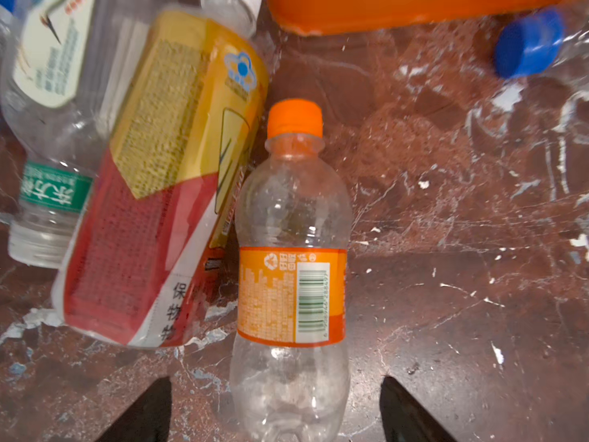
- the white label at 55,34 offset left or right of the gripper: Left 10 centimetres
- the white label at 55,34 forward separation from fingertips along the tool axis: 9 centimetres
